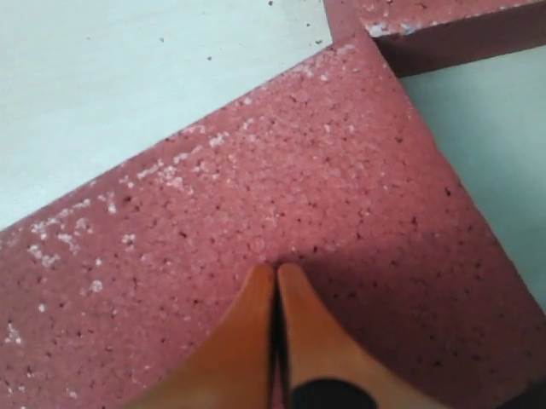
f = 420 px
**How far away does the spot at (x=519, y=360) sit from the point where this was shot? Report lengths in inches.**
4.7 inches

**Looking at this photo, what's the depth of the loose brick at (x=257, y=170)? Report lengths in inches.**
5.0 inches

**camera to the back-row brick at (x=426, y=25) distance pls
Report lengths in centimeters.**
13.6 centimeters

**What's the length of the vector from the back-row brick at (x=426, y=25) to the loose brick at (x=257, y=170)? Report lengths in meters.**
0.073 meters

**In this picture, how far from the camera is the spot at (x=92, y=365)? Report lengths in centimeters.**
12.2 centimeters

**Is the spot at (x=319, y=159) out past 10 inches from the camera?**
Nope

